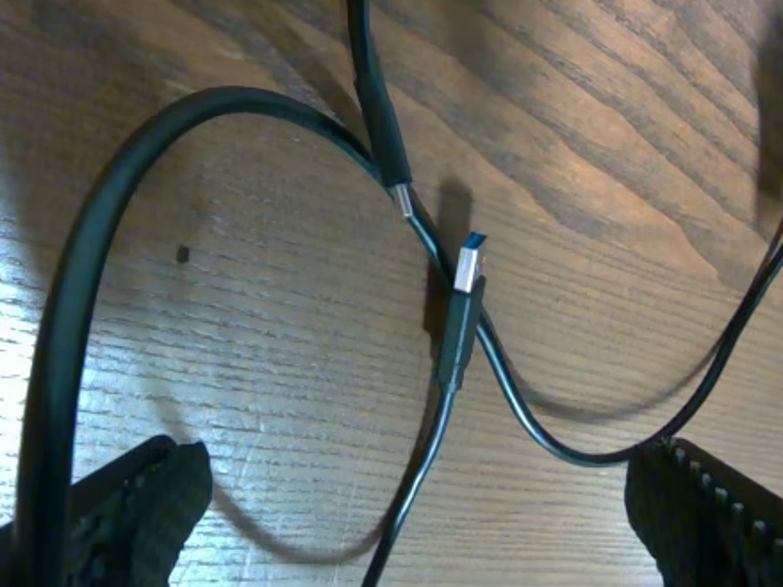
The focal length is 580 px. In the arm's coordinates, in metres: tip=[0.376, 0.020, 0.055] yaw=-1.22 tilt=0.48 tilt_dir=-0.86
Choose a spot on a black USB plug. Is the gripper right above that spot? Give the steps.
Black USB plug: pixel (464, 309)
Going straight down, the gripper lands at: (304, 328)
Gap right in the image ~ 0.043 m
Gap up in the image ~ 0.001 m
Image right, in the arm's axes = (cos(yaw), sin(yaw)) = (cos(-1.22), sin(-1.22)) = (0.344, -0.939)
Image up, in the arm's axes = (-sin(yaw), cos(yaw)) = (0.939, 0.344)
Move = gap right * image right + gap up * image up = 0.043 * (0.344, -0.939) + 0.001 * (0.939, 0.344) = (0.016, -0.040) m
Target = tip + move = (0.376, 0.020) + (0.016, -0.040) = (0.392, -0.020) m
Distance to move = sqrt(0.016**2 + (-0.040)**2) = 0.043 m
Lined up (within 0.02 m)? 0.043 >= 0.02, so no
